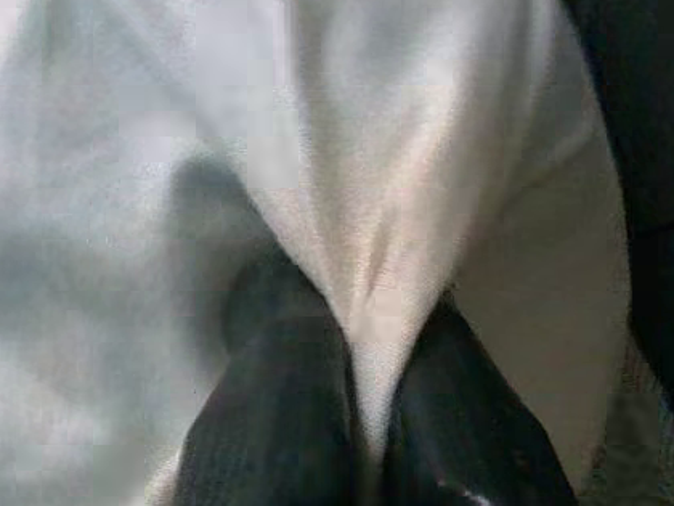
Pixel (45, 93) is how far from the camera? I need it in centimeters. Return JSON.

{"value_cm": 9.6}

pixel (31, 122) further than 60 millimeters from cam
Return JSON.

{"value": true}

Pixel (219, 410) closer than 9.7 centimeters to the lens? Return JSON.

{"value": true}

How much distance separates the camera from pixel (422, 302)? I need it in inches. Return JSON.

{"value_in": 2.8}

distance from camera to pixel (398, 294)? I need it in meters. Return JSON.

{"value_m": 0.072}

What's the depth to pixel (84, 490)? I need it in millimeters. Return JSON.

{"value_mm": 92}

